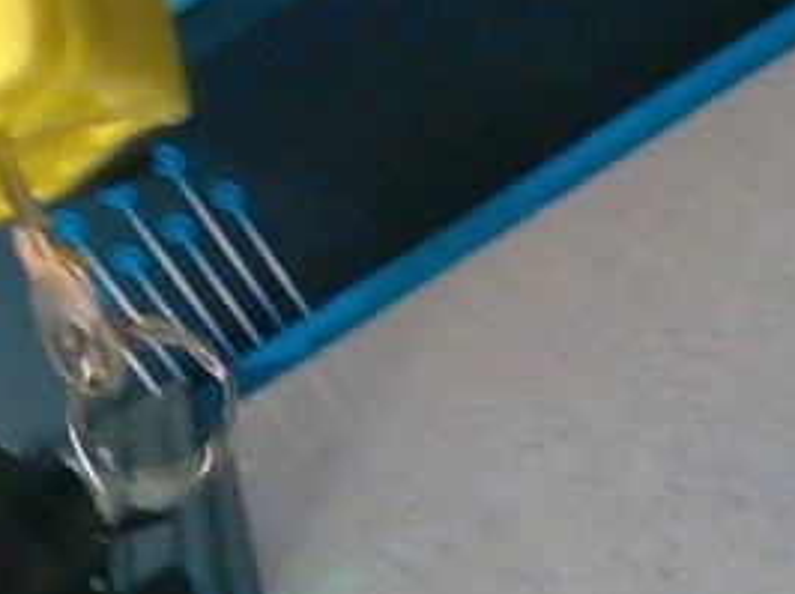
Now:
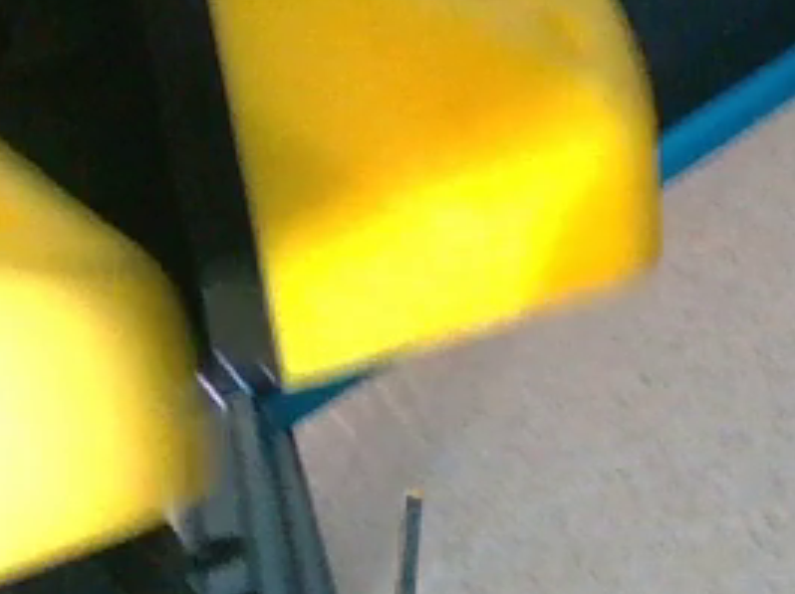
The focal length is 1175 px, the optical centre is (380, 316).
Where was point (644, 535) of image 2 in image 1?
[553, 502]
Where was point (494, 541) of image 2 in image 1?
[411, 512]
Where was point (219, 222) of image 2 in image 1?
moved
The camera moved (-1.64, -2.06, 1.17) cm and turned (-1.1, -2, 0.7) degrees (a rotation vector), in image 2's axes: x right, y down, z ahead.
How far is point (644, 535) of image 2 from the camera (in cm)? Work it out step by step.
In image 1: (553, 502)
Lens distortion: small
With the camera's turn undone = (553, 502) rotated by (1.1, 2, -0.7) degrees = (597, 478)
Disparity in y = 478 - 535 = -57 px
Pixels from centre = 478 - 316 = 162 px
Depth = (focal length * move down - pixels from centre * move ahead) / disparity = (1175 * (-2.06) - 162 * 1.17) / (-57) = (-2420.5 - 189.54) / (-57) = -2610.04 / (-57) = 45.8 cm
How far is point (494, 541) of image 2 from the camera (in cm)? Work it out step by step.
In image 1: (411, 512)
Lens distortion: small
With the camera's turn undone = (411, 512) rotated by (1.1, 2, -0.7) degrees = (454, 489)
Disparity in y = 489 - 541 = -52 px
Pixels from centre = 489 - 316 = 173 px
Depth = (focal length * move down - pixels from centre * move ahead) / disparity = (1175 * (-2.06) - 173 * 1.17) / (-52) = (-2420.5 - 202.41) / (-52) = -2622.91 / (-52) = 50.4 cm
